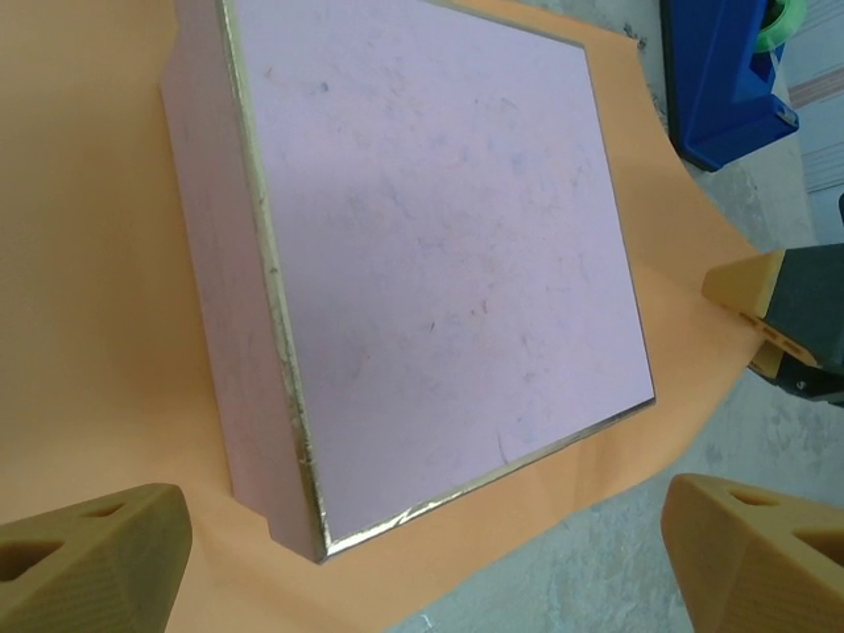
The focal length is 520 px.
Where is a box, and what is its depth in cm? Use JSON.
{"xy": [417, 296], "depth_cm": 14.0}
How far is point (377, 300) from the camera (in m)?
0.133
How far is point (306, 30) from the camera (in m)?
0.131
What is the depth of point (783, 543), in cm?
6.6
